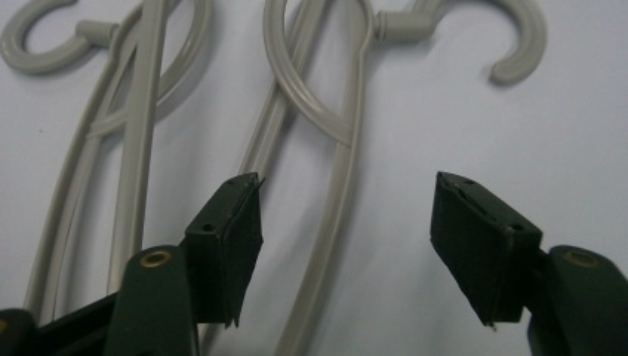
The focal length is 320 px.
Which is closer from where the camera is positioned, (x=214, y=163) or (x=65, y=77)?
(x=214, y=163)

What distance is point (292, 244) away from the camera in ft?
0.446

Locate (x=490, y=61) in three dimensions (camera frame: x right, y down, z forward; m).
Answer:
(0.086, -0.057, 0.156)

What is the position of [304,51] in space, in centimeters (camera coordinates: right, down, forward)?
(-0.5, -6.4, 16.2)

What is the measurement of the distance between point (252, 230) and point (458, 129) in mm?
106

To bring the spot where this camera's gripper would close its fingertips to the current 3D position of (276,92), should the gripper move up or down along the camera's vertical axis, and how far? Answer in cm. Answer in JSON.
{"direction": "up", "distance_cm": 4.7}

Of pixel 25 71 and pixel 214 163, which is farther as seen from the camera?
pixel 25 71

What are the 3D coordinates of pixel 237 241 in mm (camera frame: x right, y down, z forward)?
(-18, 15, 77)

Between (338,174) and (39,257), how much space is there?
13.1 cm

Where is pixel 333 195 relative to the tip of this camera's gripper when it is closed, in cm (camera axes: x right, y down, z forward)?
(-0.2, 0.0, 2.1)

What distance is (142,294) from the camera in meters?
0.057

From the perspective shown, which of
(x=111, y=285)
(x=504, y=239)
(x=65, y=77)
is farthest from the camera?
(x=65, y=77)

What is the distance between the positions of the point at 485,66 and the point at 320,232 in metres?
0.113

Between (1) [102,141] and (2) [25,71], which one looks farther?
(2) [25,71]

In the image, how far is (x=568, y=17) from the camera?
15.9 centimetres

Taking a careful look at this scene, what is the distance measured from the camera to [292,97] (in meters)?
0.142

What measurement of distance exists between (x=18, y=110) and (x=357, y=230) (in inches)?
7.78

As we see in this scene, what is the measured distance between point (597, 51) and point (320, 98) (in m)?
0.133

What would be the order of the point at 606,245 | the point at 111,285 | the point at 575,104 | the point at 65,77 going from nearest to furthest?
the point at 111,285, the point at 606,245, the point at 575,104, the point at 65,77

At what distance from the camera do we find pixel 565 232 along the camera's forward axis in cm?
12.6

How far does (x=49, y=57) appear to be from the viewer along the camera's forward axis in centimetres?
18.2

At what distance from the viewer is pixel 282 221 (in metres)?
0.140

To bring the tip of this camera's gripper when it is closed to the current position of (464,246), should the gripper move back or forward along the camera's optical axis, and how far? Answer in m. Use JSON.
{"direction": "back", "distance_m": 0.031}

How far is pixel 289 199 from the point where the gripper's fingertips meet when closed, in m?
0.036

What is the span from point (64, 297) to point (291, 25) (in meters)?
0.171

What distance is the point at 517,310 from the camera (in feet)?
0.236

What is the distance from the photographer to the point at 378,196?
5.47 inches
